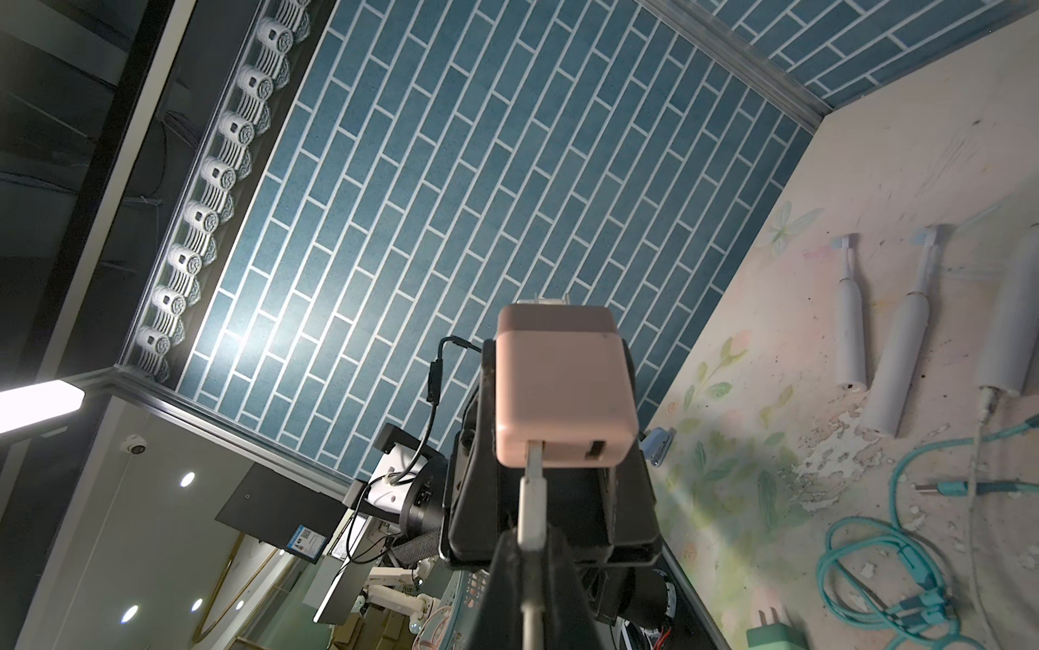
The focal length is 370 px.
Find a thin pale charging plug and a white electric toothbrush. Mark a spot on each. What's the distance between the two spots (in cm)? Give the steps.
Thin pale charging plug: pixel (770, 630), depth ≈ 32.7 cm
White electric toothbrush: pixel (889, 391), depth ≈ 34.1 cm
Difference across the image ≈ 23.2 cm
Depth difference = 34.1 - 32.7 = 1.4 cm
Distance = √(difference across the image² + depth difference²) = √(23.2² + 1.4²) = 23.2 cm
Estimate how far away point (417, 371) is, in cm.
71.6
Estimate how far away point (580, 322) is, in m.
0.119
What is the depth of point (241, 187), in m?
0.648
